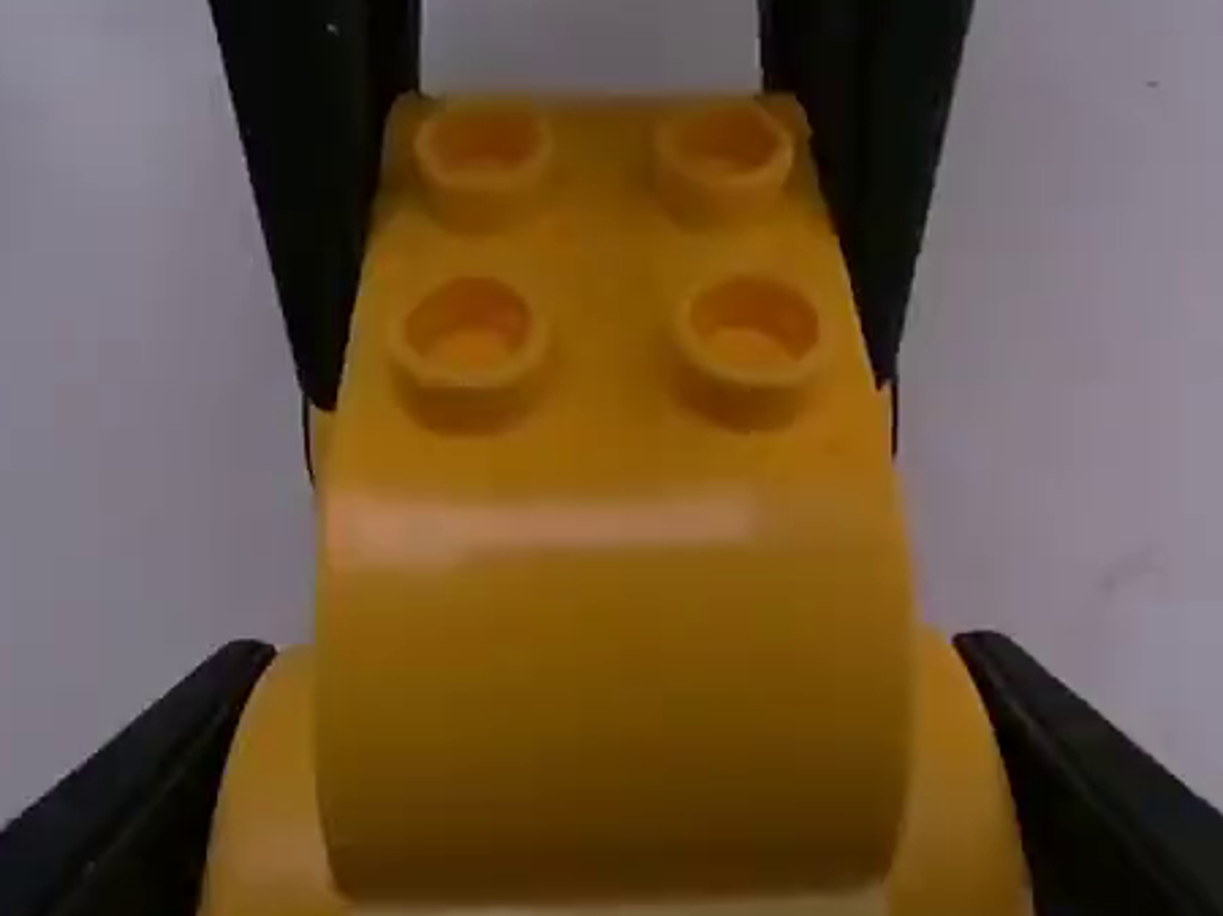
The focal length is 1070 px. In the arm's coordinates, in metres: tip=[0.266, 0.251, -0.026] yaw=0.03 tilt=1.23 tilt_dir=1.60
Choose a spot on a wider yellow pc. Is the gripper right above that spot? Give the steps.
Wider yellow pc: pixel (270, 841)
Going straight down, the gripper lands at: (630, 699)
Error right in the picture ≈ -0.023 m
Error up in the picture ≈ -0.019 m
Picture right, in the arm's axes = (cos(yaw), sin(yaw)) = (cos(0.03), sin(0.03)) = (1.000, 0.030)
Picture up, in the arm's axes = (-sin(yaw), cos(yaw)) = (-0.030, 1.000)
Move = error right * picture right + error up * picture up = -0.023 * (1.000, 0.030) + (-0.019) * (-0.030, 1.000) = (-0.022, -0.020) m
Target = tip + move = (0.266, 0.251) + (-0.022, -0.020) = (0.244, 0.231) m
Length of the move = sqrt((-0.022)^2 + (-0.020)^2) = 0.030 m
Lined up (within 0.02 m)? 0.030 >= 0.02, so no
